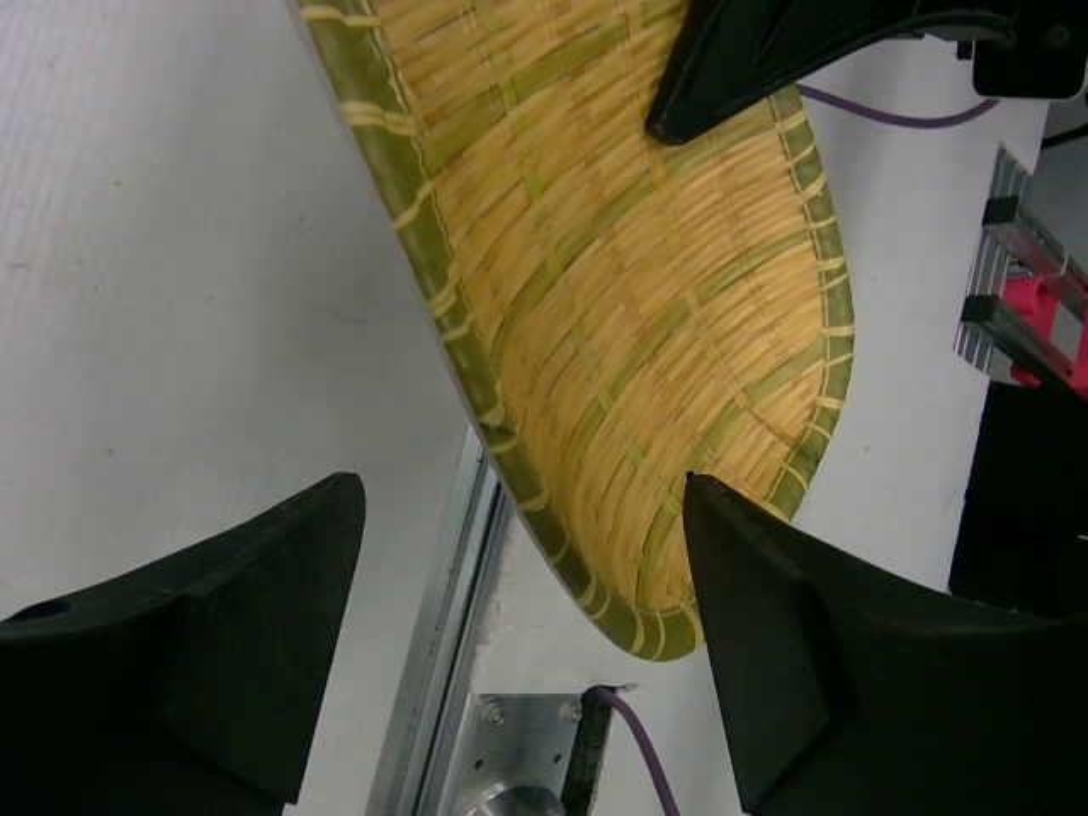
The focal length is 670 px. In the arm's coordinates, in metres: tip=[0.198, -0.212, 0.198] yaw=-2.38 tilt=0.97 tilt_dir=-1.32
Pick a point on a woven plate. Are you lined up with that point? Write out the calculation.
Woven plate: at (636, 296)
Going straight down, the gripper lands at: (522, 490)
Gap right in the image ≈ 0.059 m
Gap up in the image ≈ 0.049 m
Image right, in the arm's axes = (cos(yaw), sin(yaw)) = (cos(-2.38), sin(-2.38)) = (-0.724, -0.690)
Image up, in the arm's axes = (-sin(yaw), cos(yaw)) = (0.690, -0.724)
Move = gap right × image right + gap up × image up = 0.059 × (-0.724, -0.690) + 0.049 × (0.690, -0.724) = (-0.009, -0.076) m
New position = tip + move = (0.198, -0.212) + (-0.009, -0.076) = (0.189, -0.288) m
Distance to move = √((-0.009)² + (-0.076)²) = 0.077 m
Lined up (within 0.02 m)? 0.077 ≥ 0.02, so no
